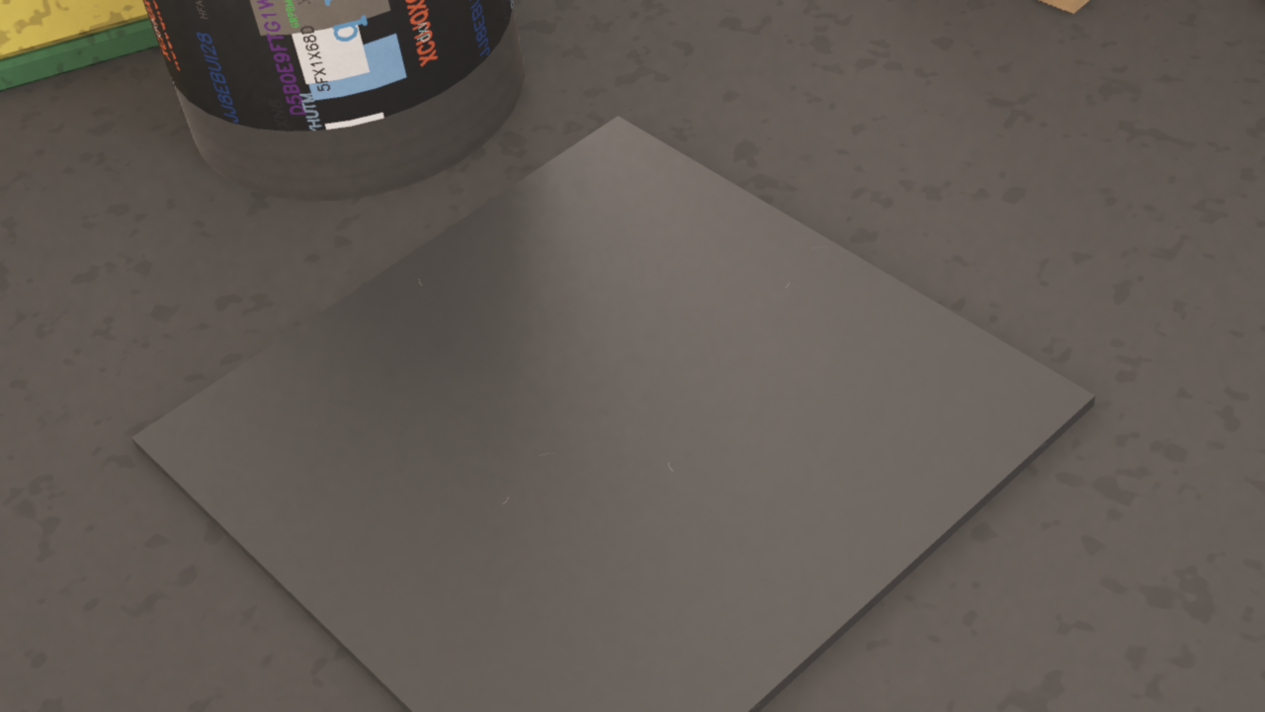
the tile at (610, 445) camera range	23.5 cm
depth at the spot at pixel (351, 406)	24.5 cm
distance between the tile at (610, 445) and the spot at pixel (706, 705)	4.5 cm
spatial distance the spot at pixel (439, 392) to the spot at pixel (206, 470)	3.5 cm
the spot at pixel (206, 470) camera depth	23.9 cm
real distance the spot at pixel (317, 115) to the spot at pixel (351, 406)	5.2 cm
